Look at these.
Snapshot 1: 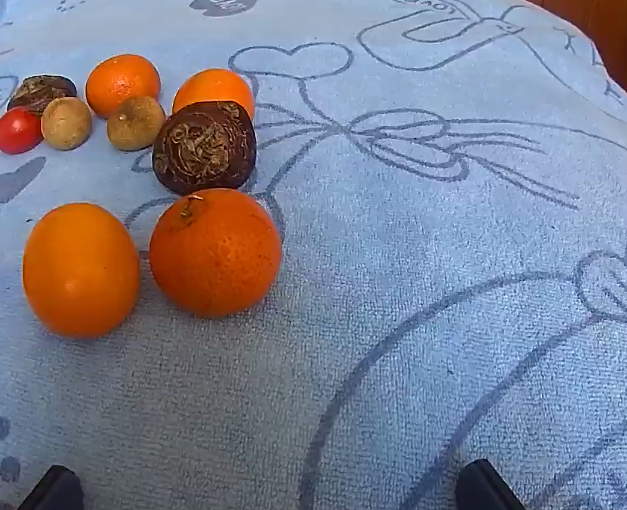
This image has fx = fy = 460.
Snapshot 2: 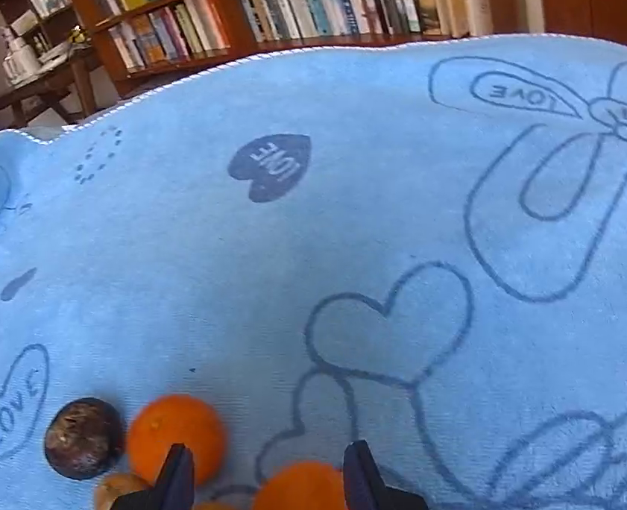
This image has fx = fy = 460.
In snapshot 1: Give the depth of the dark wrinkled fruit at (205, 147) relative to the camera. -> 16.2 cm
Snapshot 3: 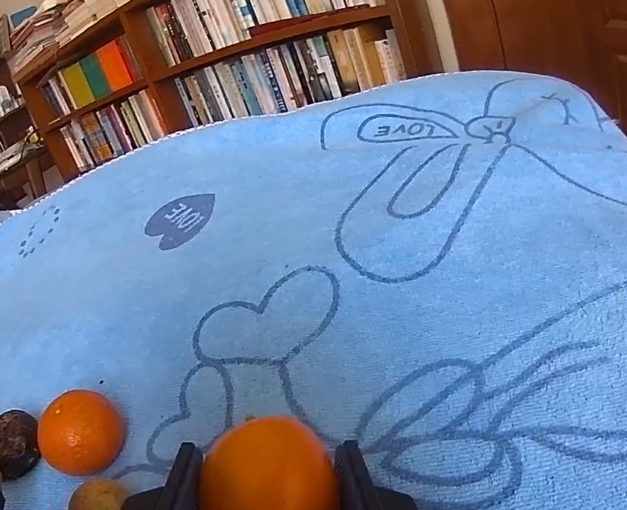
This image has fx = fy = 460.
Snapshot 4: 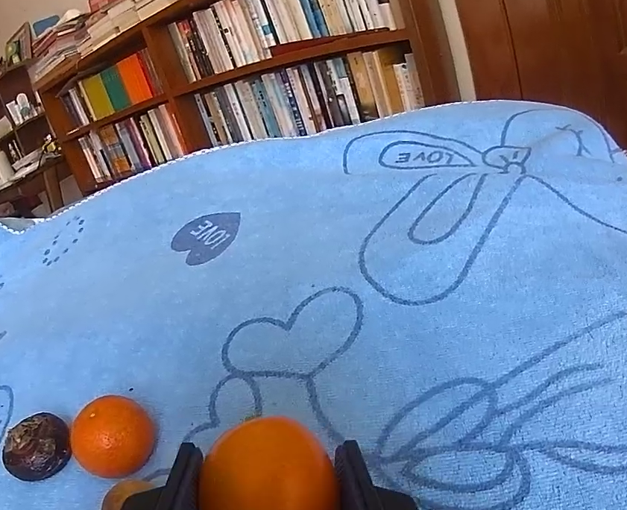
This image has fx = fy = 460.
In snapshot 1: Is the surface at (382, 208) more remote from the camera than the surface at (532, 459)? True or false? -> true
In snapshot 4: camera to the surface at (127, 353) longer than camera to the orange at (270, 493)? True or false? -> true
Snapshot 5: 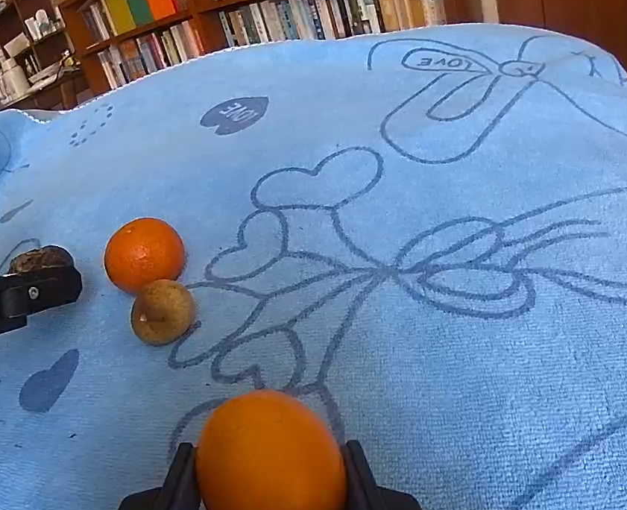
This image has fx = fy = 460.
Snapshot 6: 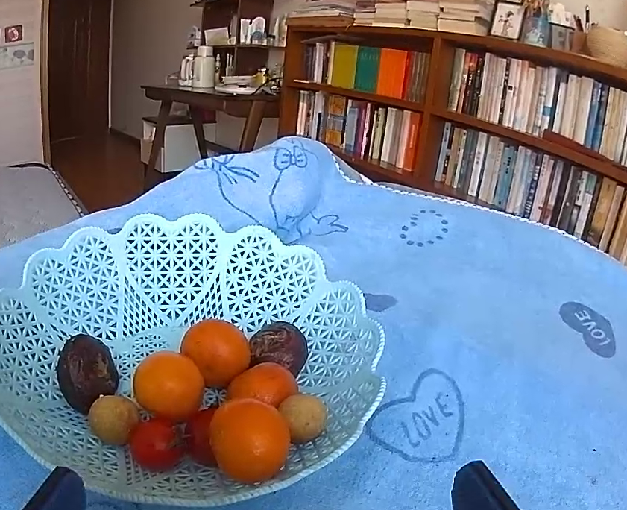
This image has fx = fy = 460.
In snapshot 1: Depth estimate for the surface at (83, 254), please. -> 11.3 cm
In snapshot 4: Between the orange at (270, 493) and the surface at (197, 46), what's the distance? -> 146.1 cm
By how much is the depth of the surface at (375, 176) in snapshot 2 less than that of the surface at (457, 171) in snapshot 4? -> 5.6 cm
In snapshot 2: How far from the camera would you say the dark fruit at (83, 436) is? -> 17.1 cm
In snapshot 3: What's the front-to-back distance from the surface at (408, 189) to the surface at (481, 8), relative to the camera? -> 72.9 cm
